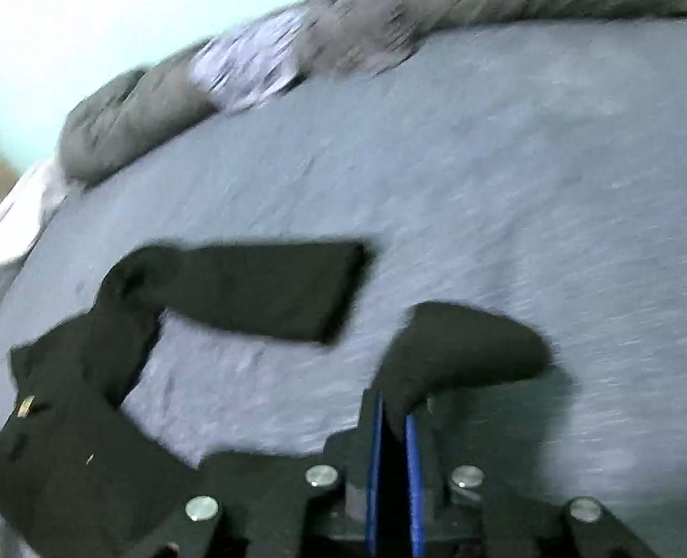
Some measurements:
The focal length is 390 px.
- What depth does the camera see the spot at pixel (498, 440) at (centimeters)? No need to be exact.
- about 21 centimeters
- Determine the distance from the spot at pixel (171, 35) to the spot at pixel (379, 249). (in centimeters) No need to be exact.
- about 123 centimeters
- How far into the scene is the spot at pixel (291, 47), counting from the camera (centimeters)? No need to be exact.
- about 73 centimeters
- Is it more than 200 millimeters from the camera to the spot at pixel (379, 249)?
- yep
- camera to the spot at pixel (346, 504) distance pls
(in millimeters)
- about 71 millimeters
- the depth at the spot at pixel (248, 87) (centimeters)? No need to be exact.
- about 77 centimeters
